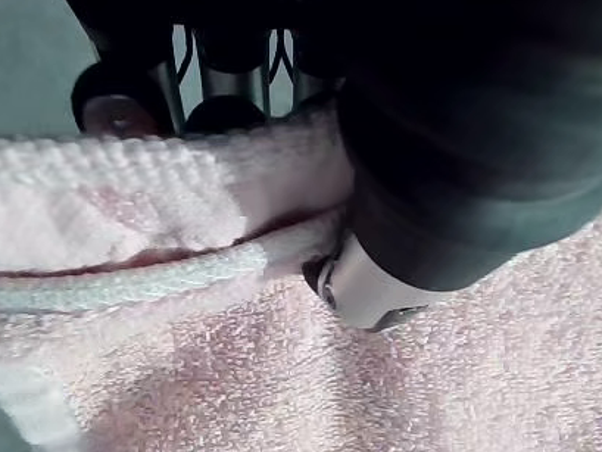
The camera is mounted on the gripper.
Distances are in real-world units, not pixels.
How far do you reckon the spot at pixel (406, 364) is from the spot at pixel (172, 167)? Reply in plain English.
Around 80 mm, point to point.
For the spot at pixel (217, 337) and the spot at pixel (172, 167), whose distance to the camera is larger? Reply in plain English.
The spot at pixel (217, 337) sits farther back.
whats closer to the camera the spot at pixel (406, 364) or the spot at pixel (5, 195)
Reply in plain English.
The spot at pixel (5, 195), I think.
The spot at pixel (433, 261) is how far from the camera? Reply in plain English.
Around 76 mm.
